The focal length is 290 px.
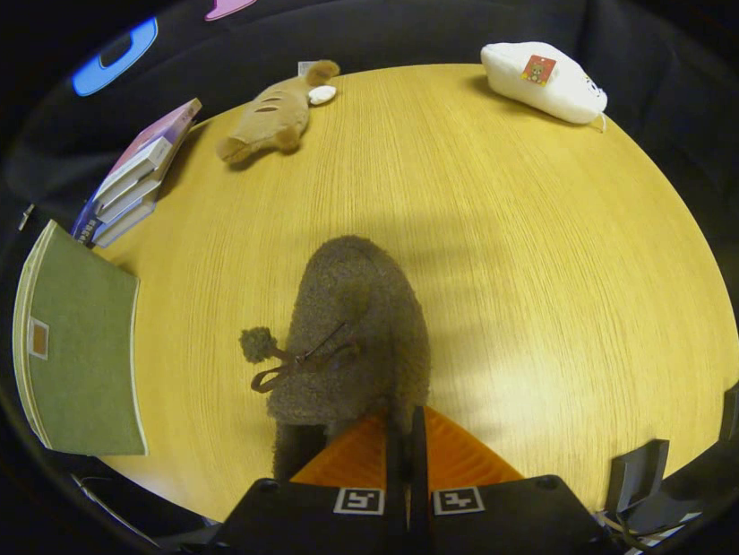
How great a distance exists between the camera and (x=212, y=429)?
0.725 ft

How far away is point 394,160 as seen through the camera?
31.3 centimetres

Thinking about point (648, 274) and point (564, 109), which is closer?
point (648, 274)

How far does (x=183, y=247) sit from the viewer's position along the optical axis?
13.02 inches

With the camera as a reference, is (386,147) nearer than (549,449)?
No

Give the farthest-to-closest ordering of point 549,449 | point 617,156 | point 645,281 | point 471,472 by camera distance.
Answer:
point 617,156 > point 645,281 > point 549,449 > point 471,472

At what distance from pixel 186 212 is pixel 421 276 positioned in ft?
1.16

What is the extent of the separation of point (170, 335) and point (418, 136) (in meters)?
0.40

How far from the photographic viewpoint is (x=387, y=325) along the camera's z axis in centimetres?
15.2

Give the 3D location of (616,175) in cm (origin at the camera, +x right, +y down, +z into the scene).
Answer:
(29.9, -15.7, 24.9)

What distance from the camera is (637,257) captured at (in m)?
0.20

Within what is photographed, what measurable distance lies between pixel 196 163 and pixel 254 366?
0.43 meters

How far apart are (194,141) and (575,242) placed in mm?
697

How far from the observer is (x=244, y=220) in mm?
322

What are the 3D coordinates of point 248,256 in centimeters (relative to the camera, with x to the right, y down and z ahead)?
(-12.9, -2.6, 29.5)

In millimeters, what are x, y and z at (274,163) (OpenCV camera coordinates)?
(-134, -178, 362)

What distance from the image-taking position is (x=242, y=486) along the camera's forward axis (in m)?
0.19

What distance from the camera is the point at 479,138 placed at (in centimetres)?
30.7

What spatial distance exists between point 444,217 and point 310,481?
0.828 feet

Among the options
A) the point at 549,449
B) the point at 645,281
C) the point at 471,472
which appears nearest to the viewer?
the point at 471,472

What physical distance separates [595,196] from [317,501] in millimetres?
364

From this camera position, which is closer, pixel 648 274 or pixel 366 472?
pixel 366 472

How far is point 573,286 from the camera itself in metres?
0.21
